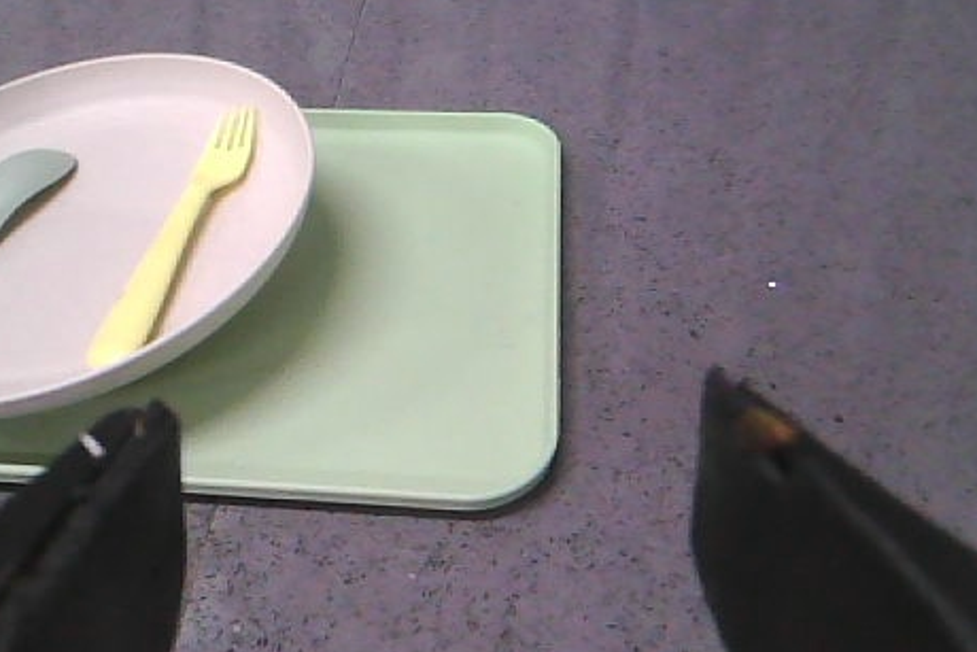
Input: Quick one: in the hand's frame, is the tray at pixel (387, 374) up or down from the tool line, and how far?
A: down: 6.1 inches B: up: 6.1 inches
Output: A
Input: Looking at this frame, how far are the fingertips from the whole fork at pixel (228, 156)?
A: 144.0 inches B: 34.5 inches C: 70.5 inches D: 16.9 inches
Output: D
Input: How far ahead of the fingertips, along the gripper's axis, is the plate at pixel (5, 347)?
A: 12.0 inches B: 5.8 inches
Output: A
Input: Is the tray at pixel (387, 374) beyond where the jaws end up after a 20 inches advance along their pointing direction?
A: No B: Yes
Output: A
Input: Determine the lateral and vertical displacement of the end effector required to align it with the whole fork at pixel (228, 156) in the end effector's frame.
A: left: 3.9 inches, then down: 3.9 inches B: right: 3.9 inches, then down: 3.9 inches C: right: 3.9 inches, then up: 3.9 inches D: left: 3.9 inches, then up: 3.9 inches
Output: A
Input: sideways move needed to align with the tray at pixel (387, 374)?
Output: left: 0.6 inches
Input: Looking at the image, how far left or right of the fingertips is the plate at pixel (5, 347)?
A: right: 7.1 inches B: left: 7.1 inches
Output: B
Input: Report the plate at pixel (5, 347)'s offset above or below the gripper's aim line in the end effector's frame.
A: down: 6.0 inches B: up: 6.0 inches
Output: A
